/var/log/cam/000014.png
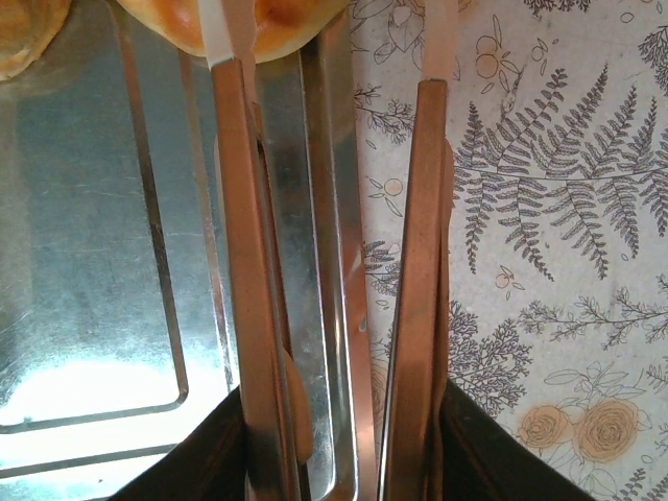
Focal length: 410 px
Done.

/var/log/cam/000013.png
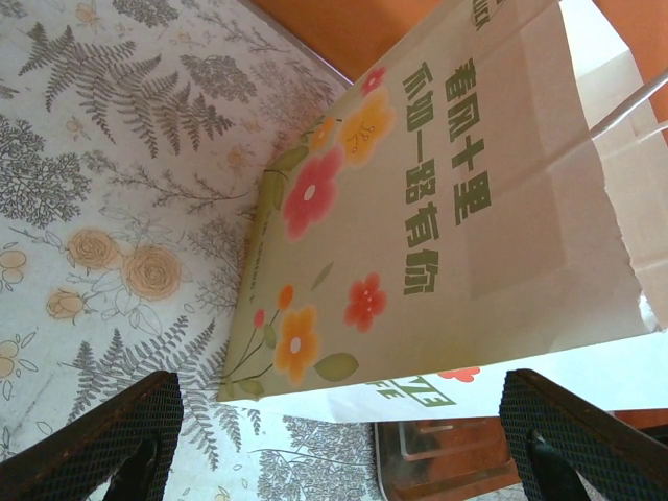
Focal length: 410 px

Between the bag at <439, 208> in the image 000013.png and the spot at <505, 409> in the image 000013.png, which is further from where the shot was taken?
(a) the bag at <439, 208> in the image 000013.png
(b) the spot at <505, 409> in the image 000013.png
a
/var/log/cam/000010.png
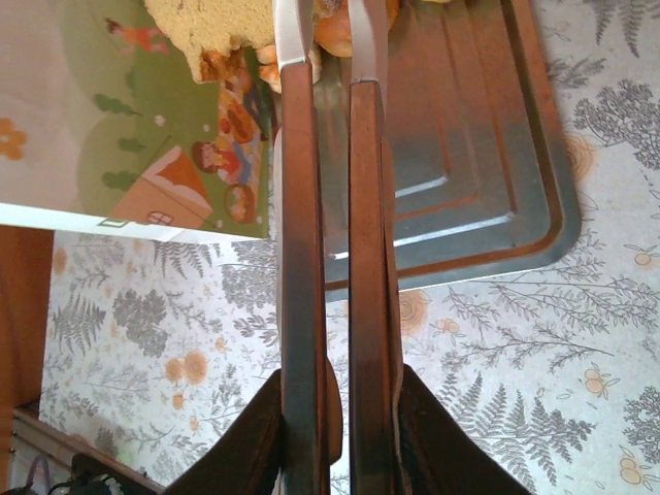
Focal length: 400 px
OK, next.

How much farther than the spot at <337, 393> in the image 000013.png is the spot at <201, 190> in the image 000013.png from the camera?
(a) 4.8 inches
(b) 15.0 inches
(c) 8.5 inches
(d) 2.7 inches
a
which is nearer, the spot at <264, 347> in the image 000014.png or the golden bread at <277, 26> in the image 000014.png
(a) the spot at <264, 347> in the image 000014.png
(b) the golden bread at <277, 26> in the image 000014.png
a
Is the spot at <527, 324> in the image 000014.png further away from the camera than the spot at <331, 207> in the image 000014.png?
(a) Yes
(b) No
a
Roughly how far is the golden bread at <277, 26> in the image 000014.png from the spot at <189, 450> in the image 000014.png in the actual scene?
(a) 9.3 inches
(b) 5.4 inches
b
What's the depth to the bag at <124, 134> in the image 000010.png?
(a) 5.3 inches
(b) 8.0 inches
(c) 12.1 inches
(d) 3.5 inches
c
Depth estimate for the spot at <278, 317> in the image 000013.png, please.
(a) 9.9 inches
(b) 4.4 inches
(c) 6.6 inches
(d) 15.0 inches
a
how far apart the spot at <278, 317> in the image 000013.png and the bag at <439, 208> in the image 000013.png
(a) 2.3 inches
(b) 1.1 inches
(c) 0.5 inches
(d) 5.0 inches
d
